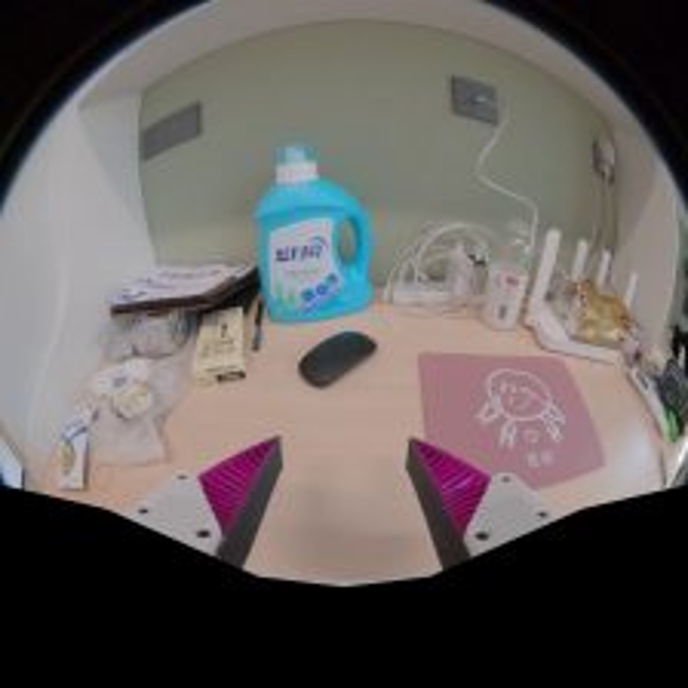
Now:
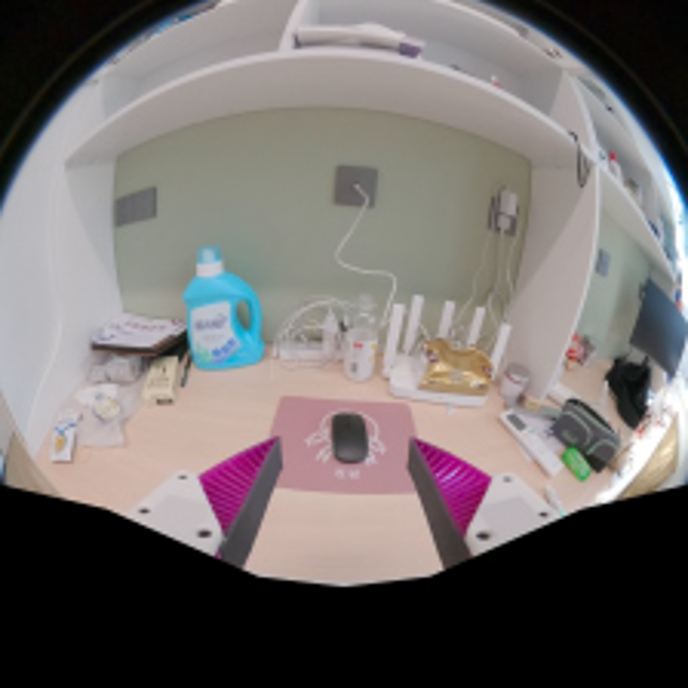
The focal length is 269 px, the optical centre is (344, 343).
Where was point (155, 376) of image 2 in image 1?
[210, 339]
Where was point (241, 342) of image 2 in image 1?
[344, 279]
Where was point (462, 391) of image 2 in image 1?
[604, 344]
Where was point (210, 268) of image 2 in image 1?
[298, 171]
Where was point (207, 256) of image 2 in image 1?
[293, 155]
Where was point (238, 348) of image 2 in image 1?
[340, 288]
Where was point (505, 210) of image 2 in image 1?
[606, 158]
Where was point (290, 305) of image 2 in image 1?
[401, 233]
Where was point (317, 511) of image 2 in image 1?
hidden
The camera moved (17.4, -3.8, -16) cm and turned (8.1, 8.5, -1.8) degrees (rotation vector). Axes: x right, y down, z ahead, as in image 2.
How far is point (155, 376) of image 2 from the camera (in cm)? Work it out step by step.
Same point in image 1: (210, 339)
Lens distortion: too large to triangulate
Depth by eye ≈ 48.1 cm
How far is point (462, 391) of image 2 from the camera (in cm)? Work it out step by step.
Same point in image 1: (604, 344)
Lens distortion: too large to triangulate
Depth by eye ≈ 51.2 cm
